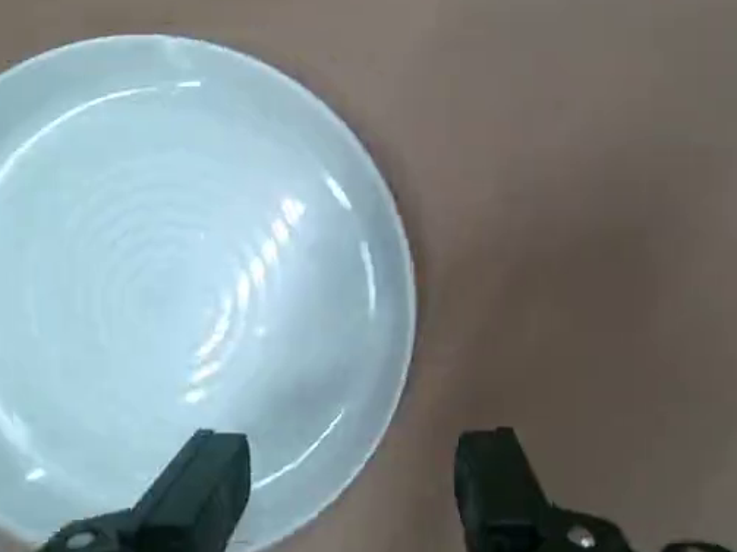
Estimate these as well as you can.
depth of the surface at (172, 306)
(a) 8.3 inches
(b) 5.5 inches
a

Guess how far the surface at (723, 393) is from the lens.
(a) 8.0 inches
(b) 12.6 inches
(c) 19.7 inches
a

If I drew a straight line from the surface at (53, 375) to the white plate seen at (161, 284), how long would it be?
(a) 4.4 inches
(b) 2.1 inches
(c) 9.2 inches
b

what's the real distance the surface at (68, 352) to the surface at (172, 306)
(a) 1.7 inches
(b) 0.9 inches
a

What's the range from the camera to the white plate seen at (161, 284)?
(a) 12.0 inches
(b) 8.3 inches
b

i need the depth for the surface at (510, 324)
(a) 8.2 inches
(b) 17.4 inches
a

